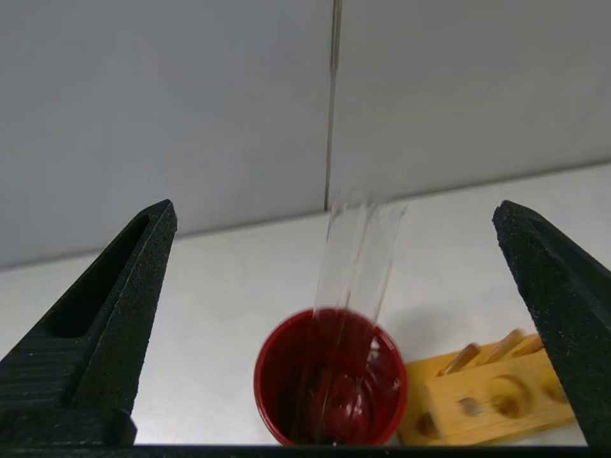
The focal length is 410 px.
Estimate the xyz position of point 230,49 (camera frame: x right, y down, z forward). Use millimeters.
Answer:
(-46, -111, 250)

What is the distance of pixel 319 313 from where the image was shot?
0.813 feet

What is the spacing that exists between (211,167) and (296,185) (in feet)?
0.252

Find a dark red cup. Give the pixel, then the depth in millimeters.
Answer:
(331,381), 300 millimeters

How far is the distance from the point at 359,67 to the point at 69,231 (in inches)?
10.79

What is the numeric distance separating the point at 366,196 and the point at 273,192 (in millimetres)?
94

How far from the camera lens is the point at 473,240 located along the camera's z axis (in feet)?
1.246

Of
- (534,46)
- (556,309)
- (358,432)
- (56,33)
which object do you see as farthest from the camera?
(534,46)

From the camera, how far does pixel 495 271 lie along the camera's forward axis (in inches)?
14.23

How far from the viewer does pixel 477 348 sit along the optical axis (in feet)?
0.804

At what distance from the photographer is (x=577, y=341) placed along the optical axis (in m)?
0.085

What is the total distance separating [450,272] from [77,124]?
0.313m

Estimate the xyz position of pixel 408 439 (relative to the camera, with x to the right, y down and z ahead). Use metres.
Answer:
(0.069, 0.142, 0.276)

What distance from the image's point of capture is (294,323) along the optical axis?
0.794 feet

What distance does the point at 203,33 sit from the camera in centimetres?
23.9

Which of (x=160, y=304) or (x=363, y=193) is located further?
(x=363, y=193)

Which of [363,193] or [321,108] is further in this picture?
[363,193]

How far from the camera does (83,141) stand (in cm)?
27.8
